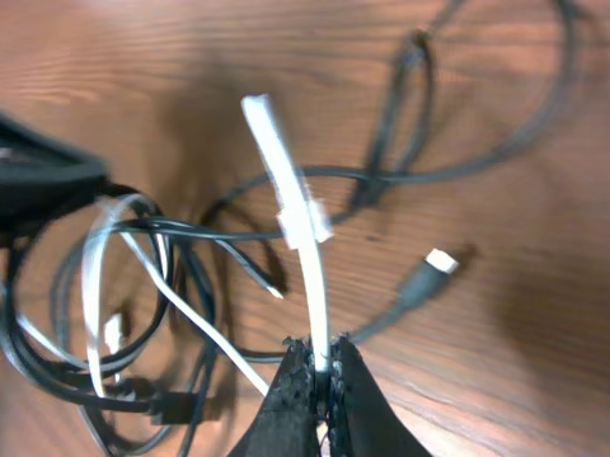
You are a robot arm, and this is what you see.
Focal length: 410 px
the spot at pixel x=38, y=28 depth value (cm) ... 57
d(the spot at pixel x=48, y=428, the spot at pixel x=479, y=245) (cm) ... 30
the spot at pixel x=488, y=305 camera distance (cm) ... 17
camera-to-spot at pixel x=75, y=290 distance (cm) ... 32
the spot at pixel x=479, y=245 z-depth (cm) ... 18
